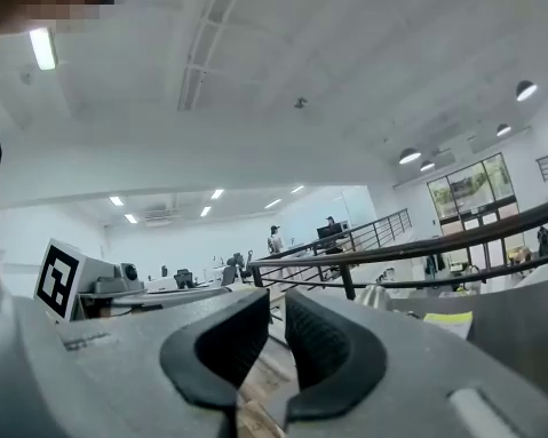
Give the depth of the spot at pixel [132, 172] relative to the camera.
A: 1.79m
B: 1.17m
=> A
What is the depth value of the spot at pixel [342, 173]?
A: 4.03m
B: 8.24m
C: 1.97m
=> A
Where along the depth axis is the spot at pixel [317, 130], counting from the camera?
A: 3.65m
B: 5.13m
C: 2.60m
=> A
